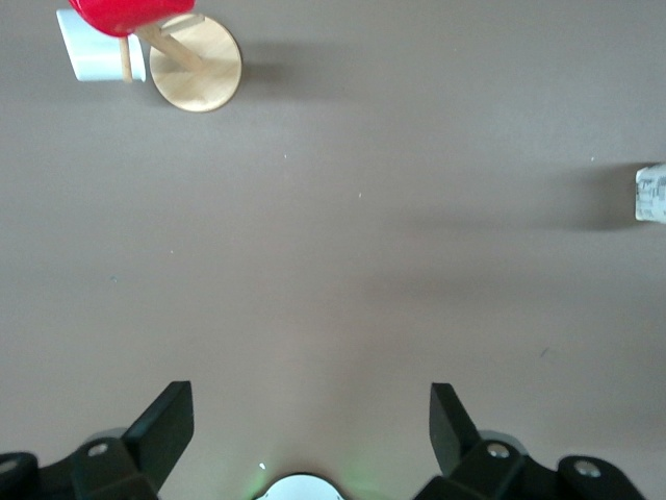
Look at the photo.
Camera-wise, the point at x=424, y=369 or the point at x=354, y=44, which is closer?

The point at x=354, y=44 is nearer.

